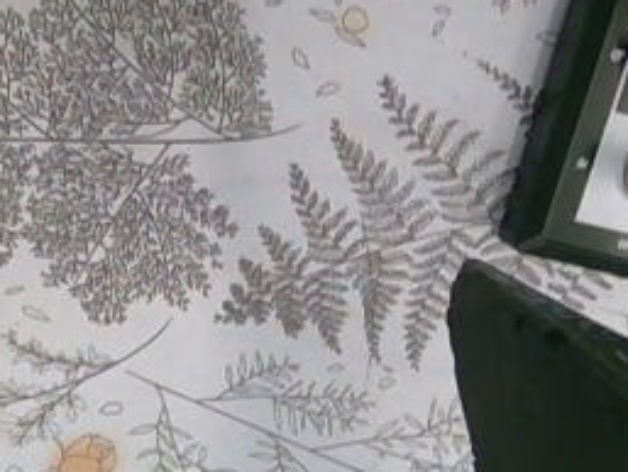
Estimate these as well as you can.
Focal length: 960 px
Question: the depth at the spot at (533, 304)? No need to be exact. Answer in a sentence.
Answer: From the viewpoint of this photo, the spot at (533, 304) is 5 inches away.

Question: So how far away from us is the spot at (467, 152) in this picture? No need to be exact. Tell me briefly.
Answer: The depth of the spot at (467, 152) is 12 inches.

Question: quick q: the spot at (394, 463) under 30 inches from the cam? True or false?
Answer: True.

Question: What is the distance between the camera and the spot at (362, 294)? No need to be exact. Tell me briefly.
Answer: The spot at (362, 294) sits 12 inches from the camera.

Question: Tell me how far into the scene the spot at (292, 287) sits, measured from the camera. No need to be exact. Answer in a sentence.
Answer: From the lens, the spot at (292, 287) is about 12 inches away.

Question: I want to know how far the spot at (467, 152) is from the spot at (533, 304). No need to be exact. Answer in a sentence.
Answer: The actual distance between the spot at (467, 152) and the spot at (533, 304) is close to 7 inches.

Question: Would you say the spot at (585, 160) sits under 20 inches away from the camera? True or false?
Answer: True.

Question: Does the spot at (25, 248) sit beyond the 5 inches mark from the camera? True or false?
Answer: True.

